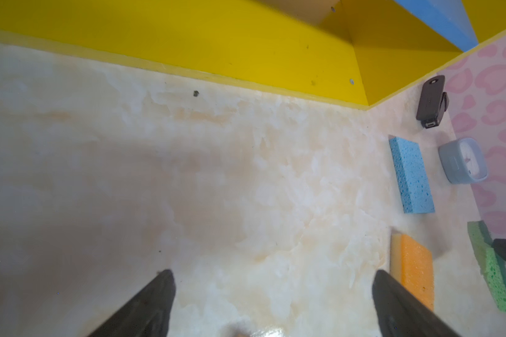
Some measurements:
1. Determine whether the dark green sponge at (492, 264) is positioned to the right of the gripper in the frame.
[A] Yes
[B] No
A
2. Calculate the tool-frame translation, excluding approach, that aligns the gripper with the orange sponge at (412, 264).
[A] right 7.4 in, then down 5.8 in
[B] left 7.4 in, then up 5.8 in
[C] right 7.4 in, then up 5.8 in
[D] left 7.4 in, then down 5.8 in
A
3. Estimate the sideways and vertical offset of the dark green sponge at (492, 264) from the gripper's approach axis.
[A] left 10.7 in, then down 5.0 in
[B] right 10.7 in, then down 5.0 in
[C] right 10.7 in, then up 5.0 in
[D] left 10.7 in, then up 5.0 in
B
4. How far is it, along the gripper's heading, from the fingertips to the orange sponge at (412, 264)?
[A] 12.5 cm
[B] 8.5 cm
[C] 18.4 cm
A
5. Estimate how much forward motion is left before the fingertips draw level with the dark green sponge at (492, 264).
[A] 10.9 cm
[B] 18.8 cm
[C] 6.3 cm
A
